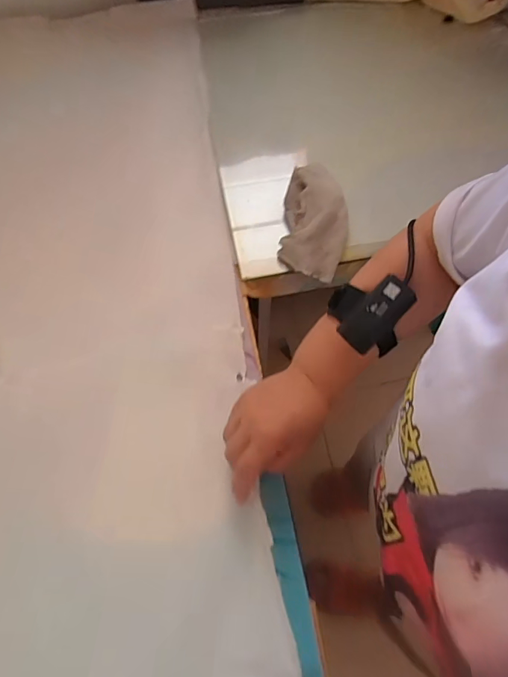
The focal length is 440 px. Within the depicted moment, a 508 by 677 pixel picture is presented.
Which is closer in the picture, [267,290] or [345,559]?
[267,290]

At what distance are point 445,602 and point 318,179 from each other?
46.5cm

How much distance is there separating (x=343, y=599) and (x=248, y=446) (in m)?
0.867

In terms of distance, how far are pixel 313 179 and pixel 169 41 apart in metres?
0.497

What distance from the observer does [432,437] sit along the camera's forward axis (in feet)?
0.836

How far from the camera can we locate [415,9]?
78.1cm

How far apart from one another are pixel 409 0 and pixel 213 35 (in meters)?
0.374

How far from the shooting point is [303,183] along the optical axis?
0.556 metres

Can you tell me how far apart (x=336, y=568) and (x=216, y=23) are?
1237mm

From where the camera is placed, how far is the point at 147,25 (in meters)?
0.771

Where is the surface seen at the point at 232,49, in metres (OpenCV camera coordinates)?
(-0.041, -0.591, 0.843)

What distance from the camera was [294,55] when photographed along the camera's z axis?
0.893 metres

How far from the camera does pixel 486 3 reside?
0.684m

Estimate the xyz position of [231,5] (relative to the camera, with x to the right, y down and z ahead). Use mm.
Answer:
(-41, -645, 793)

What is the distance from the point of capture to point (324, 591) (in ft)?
3.546

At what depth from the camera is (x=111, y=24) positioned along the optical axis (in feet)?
2.554

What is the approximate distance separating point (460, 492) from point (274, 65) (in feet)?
3.154

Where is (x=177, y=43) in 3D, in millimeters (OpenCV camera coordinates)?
(-143, -569, 800)

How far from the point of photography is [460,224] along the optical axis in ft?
1.068
